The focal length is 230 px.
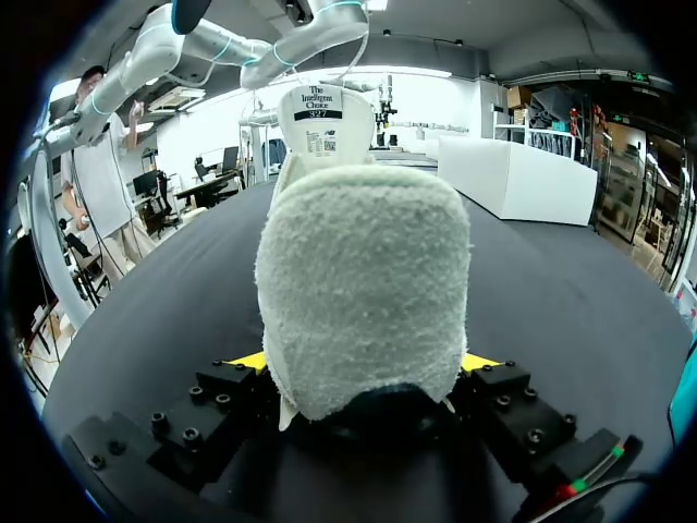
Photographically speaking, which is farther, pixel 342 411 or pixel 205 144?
pixel 205 144

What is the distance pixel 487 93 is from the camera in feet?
10.73

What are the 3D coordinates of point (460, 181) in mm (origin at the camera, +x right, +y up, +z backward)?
(234, 213, -499)

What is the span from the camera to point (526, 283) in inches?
7.62

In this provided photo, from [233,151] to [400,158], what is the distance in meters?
1.54

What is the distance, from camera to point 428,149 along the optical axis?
1430mm

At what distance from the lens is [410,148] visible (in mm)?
2302

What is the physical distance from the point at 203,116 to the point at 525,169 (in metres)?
6.04

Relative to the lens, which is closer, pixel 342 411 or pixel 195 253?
pixel 342 411

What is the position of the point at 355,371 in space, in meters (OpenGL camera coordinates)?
(-0.002, -0.027, -0.056)

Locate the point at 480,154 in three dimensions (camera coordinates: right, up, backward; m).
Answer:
(0.234, 0.230, -0.377)

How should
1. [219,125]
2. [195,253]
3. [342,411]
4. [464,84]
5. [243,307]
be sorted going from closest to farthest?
[342,411] < [243,307] < [195,253] < [464,84] < [219,125]

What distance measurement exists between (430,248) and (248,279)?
215 mm

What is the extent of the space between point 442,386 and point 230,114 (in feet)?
18.74

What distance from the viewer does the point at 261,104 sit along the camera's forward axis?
1.35m

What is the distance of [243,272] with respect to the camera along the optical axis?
0.748 feet

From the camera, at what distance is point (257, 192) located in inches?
25.04

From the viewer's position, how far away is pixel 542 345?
4.98 inches

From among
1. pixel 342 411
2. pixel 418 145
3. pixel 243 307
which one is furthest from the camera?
pixel 418 145

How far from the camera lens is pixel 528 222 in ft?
1.14

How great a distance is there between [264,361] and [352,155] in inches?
5.31

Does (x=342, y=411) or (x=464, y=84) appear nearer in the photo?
(x=342, y=411)

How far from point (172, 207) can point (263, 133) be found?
339.7 cm
